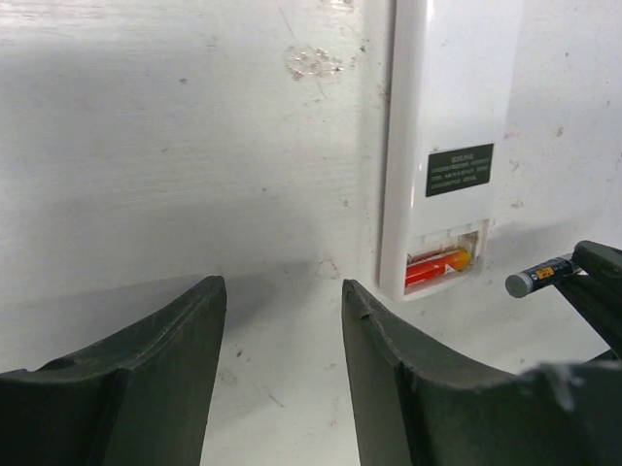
1. Laying a cloth over one half of the frame, right or left, which half leaves the reddish battery seen at [452, 261] covered?
1. left
2. right
2
2. To separate the dark battery seen at [555, 269] from the gripper, is it good advice to move the dark battery seen at [555, 269] toward the camera image's left?
1. no
2. yes
1
3. If the left and right halves of the photo were swapped, would the dark battery seen at [555, 269] end up in the left half?
1. yes
2. no
1
4. In a sideways sweep starting at the far right edge of the camera view, does the gripper line up with the reddish battery seen at [452, 261] before or after its current spot?
1. after
2. before
2
